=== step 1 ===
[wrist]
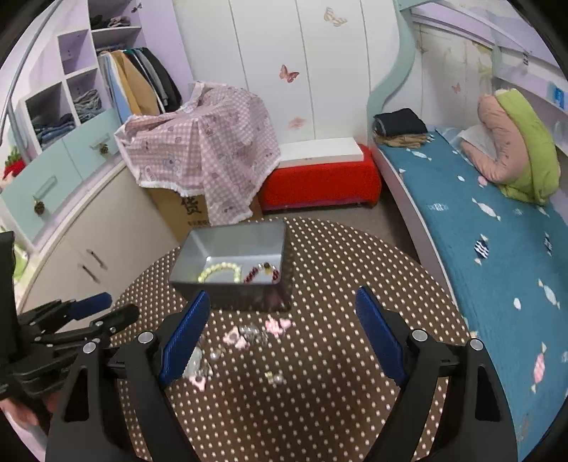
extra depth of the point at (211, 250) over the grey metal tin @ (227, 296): 9.0 cm
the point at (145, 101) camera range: 87.2 cm
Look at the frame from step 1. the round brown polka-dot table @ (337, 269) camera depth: 29.4 cm
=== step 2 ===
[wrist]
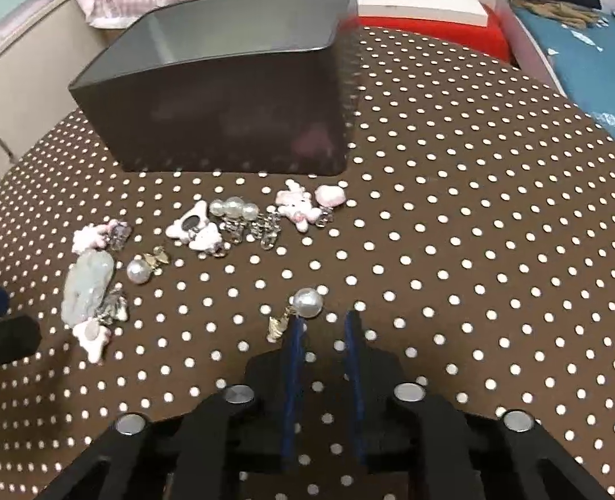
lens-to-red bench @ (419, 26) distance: 96.3 cm
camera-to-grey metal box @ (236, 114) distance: 14.6 cm
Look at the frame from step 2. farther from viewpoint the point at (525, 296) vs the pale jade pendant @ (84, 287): the pale jade pendant @ (84, 287)
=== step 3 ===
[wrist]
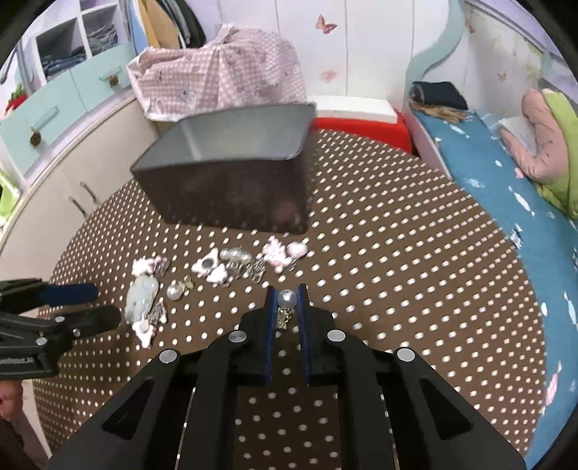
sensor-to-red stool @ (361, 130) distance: 105.2 cm
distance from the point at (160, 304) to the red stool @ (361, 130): 122.0 cm
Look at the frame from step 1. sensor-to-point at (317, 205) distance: 142.9 cm
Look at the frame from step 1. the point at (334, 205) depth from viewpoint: 150.6 cm
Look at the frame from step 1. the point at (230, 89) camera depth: 105.8 cm
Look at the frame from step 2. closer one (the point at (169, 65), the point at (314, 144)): the point at (169, 65)
